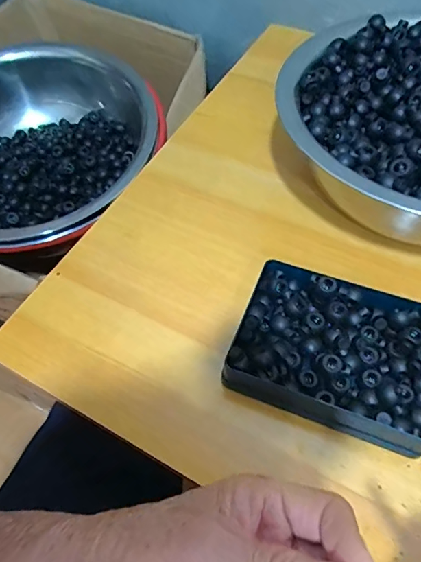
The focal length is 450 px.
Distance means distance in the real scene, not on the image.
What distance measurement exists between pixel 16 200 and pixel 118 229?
191 millimetres

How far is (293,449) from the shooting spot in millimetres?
317

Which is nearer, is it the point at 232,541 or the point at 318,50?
the point at 232,541

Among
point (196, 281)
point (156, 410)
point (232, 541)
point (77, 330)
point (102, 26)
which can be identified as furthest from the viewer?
point (102, 26)

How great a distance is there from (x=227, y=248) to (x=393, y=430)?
20.5 centimetres

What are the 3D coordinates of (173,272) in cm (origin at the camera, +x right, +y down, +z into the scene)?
(-3.5, -0.8, 40.7)

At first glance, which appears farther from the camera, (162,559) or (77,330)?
(77,330)

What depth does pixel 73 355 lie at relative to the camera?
34.8cm

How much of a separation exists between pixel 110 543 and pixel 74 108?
61.0 centimetres

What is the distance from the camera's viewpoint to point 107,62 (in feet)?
1.866

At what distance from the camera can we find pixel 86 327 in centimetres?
36.4

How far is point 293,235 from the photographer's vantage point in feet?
1.449

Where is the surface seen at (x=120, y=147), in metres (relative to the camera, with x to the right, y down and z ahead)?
(-0.124, -0.182, 0.608)

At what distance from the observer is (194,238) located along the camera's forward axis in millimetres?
427

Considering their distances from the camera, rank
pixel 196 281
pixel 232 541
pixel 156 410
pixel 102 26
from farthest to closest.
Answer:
pixel 102 26 → pixel 196 281 → pixel 156 410 → pixel 232 541

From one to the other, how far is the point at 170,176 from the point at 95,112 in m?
0.264

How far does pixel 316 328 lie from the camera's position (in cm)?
34.7

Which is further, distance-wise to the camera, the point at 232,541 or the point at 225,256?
the point at 225,256

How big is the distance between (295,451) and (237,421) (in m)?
0.044

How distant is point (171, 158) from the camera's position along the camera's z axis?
1.584 feet

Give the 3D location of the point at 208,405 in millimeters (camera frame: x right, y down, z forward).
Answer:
(-2, 93, 333)

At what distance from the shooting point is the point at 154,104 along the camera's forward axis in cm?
57.1

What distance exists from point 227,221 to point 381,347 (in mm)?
181
